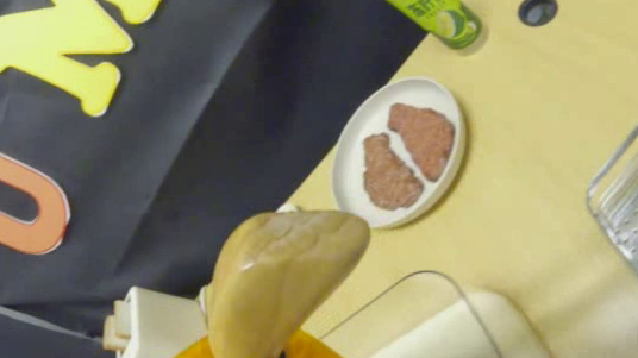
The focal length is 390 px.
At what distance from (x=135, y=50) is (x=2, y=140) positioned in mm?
345

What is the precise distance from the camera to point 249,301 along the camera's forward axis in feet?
0.284

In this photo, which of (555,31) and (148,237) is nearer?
(555,31)

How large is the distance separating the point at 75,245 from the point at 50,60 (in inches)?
18.01

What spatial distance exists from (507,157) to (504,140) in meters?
0.022

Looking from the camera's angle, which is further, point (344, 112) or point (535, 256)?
point (344, 112)

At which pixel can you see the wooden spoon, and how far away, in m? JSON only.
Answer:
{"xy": [281, 294], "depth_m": 0.087}

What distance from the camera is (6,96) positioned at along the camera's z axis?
51.9cm

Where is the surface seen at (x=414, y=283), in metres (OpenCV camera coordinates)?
(0.101, 0.119, 0.373)

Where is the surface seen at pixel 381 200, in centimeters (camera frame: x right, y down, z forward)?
(7.5, 2.9, 45.5)

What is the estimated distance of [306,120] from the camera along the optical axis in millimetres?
700

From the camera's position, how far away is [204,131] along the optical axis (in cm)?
65.9

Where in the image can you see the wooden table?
(614,62)

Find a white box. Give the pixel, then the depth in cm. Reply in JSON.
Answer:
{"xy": [151, 328], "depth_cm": 53.3}

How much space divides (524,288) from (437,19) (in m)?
0.315

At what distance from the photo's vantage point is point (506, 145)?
35.1 centimetres

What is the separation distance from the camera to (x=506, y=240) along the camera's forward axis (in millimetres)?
313

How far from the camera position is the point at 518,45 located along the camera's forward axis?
367 millimetres

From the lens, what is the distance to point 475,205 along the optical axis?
358mm

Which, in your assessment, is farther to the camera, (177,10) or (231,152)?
(231,152)
